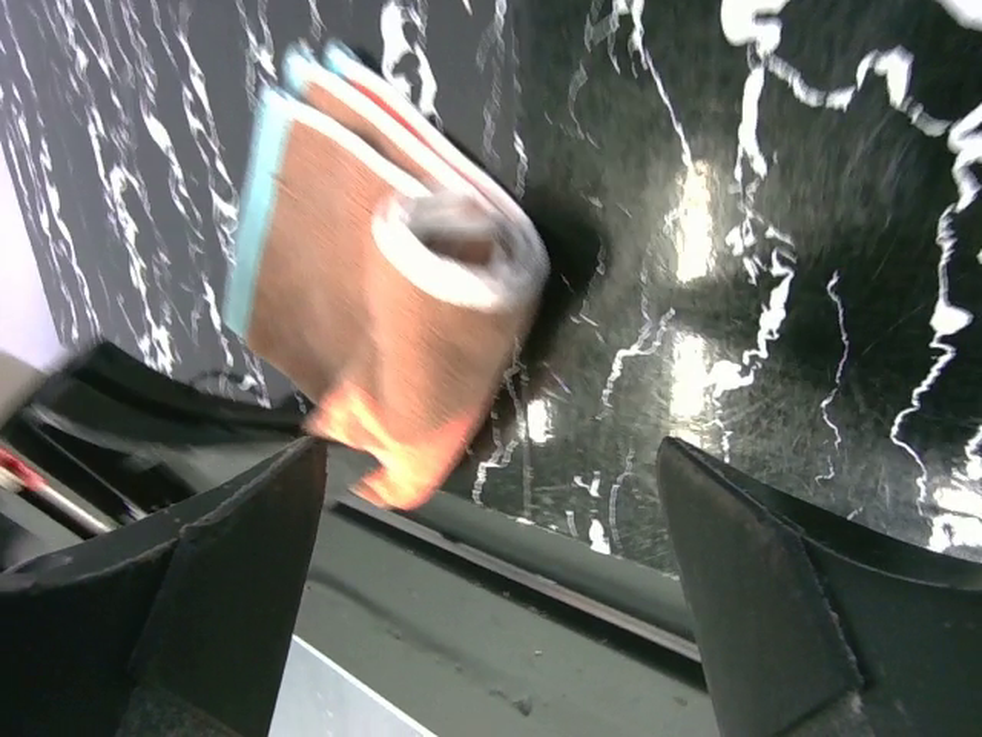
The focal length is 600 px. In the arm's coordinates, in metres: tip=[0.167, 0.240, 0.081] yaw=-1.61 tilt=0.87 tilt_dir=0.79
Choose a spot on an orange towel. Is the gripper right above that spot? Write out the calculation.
Orange towel: pixel (392, 290)
Going straight down, the gripper lands at: (636, 378)
Offset right in the picture ~ -0.051 m
Offset up in the picture ~ 0.033 m
Picture right, in the arm's axes = (cos(yaw), sin(yaw)) = (cos(-1.61), sin(-1.61)) = (-0.039, -0.999)
Picture up, in the arm's axes = (-sin(yaw), cos(yaw)) = (0.999, -0.039)
Move = offset right * picture right + offset up * picture up = -0.051 * (-0.039, -0.999) + 0.033 * (0.999, -0.039) = (0.035, 0.050) m
Target = tip + move = (0.167, 0.240) + (0.035, 0.050) = (0.202, 0.290) m
Distance to move = sqrt(0.035**2 + 0.050**2) = 0.061 m
Lined up (within 0.02 m)? 0.061 >= 0.02, so no
